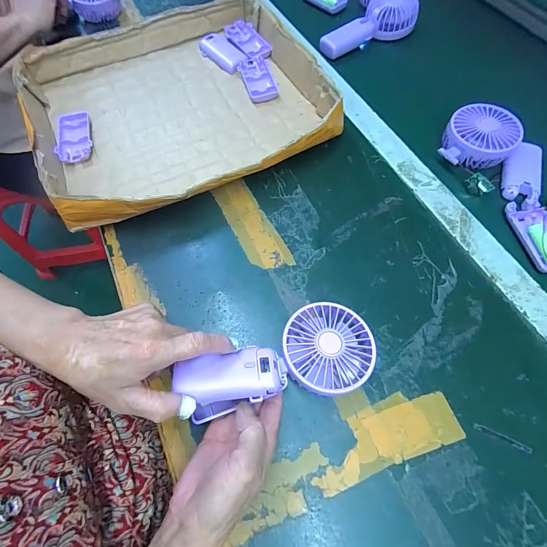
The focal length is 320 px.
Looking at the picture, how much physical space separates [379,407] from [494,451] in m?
0.11

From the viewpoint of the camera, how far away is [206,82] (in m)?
0.54

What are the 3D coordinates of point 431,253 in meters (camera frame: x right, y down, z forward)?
(0.190, -0.026, 0.399)

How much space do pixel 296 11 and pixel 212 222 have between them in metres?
0.90

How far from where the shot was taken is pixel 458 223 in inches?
16.24

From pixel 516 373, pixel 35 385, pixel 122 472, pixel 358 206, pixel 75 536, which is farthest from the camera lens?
pixel 358 206

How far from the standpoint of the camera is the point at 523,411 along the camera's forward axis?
0.33 metres

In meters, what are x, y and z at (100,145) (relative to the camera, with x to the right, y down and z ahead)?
(-0.265, -0.196, 0.462)

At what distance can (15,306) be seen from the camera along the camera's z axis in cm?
25.2

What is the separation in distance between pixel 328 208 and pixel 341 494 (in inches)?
12.33

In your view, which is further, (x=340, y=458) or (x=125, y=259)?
(x=125, y=259)

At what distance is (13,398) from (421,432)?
34.6cm

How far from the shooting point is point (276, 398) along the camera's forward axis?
30.3cm

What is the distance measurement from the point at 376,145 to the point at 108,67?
1.563 ft

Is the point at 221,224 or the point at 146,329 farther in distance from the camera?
the point at 221,224

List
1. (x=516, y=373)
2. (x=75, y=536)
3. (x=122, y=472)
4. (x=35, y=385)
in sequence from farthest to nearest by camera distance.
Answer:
1. (x=516, y=373)
2. (x=122, y=472)
3. (x=35, y=385)
4. (x=75, y=536)

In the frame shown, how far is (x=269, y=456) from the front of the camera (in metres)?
0.26

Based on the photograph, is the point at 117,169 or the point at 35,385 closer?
the point at 35,385

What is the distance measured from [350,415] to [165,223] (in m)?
0.32

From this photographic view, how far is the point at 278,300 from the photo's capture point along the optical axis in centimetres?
37.1

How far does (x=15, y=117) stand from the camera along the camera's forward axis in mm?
624

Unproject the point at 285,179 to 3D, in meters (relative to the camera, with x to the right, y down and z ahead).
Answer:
(0.014, -0.134, 0.445)

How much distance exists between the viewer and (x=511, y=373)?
0.34 m
